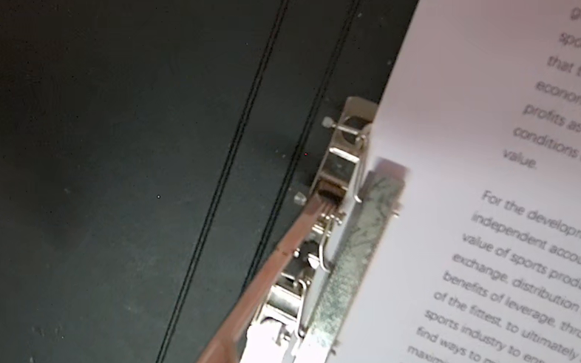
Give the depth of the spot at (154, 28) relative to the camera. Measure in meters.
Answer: It's 0.155 m away.
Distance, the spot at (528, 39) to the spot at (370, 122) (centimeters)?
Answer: About 4.6 cm.
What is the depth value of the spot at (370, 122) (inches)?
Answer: Looks like 6.2 in.
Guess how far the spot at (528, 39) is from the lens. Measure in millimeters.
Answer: Roughly 146 mm.
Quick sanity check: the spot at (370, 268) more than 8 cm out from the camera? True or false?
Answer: True.
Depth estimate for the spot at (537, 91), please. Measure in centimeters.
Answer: 14.9 cm.
